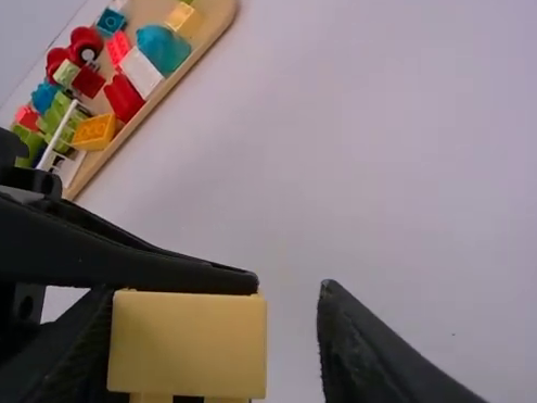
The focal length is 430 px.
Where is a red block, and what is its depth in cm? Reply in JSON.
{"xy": [124, 98], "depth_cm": 46.8}
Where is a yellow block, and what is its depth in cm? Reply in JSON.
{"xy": [96, 133], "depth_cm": 47.1}
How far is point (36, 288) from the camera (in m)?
0.142
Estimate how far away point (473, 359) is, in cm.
20.3
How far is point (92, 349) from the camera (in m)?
0.079
